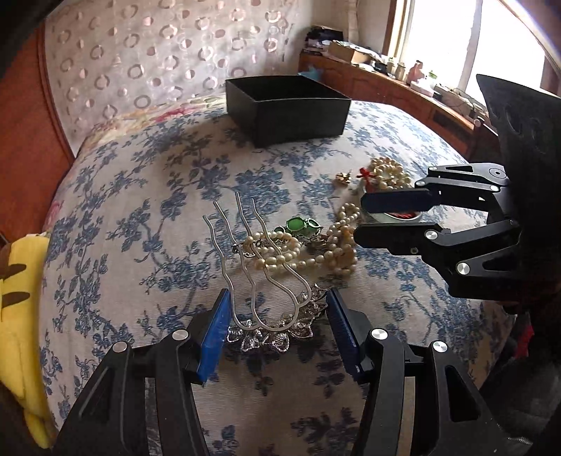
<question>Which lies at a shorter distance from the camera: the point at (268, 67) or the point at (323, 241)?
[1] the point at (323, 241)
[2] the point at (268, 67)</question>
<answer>[1]</answer>
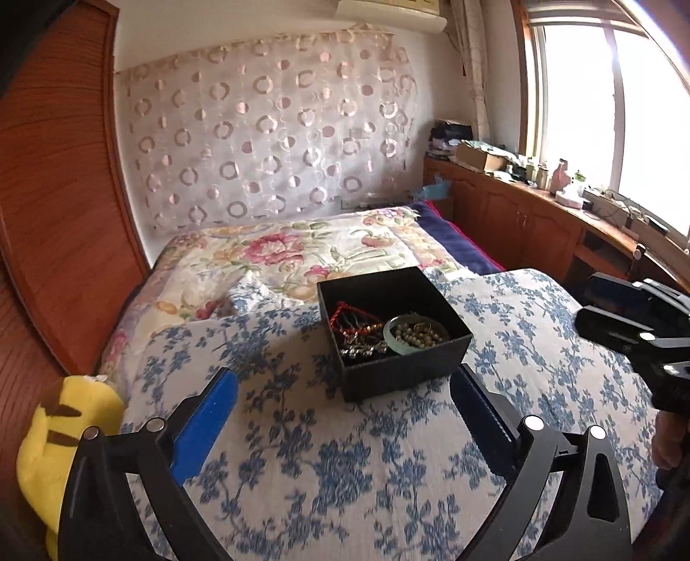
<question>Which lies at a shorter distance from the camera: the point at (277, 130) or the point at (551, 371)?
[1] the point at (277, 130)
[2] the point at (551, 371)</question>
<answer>[2]</answer>
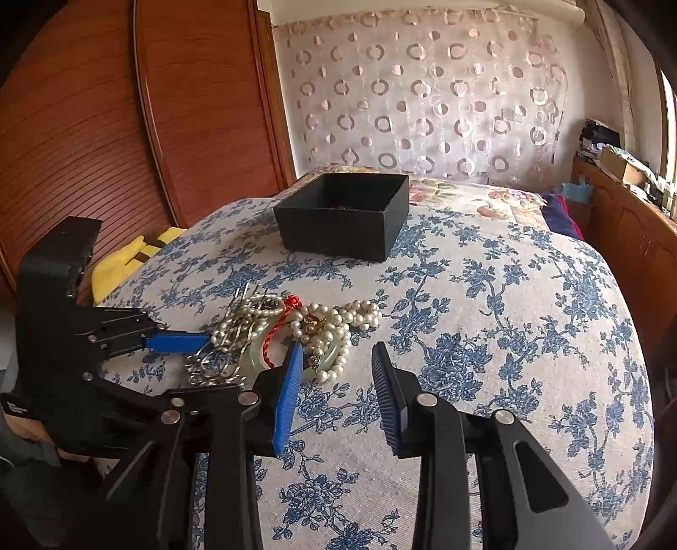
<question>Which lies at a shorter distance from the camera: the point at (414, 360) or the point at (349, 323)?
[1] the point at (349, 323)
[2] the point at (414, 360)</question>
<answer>[2]</answer>
